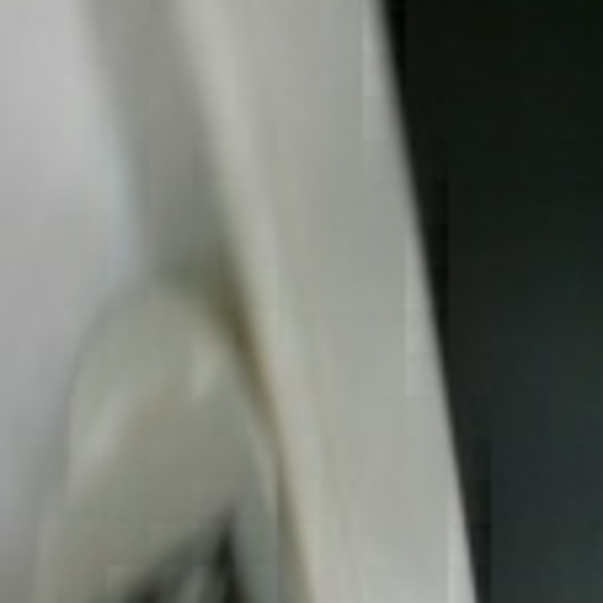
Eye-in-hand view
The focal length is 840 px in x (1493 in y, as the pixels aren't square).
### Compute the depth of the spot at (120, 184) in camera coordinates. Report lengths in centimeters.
14.8 cm

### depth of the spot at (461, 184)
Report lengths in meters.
0.171 m

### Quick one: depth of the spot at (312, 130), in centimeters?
12.9 cm

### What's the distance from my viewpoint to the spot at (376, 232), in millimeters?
135 mm

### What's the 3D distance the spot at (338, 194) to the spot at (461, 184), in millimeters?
47 mm

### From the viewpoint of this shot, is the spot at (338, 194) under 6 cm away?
no

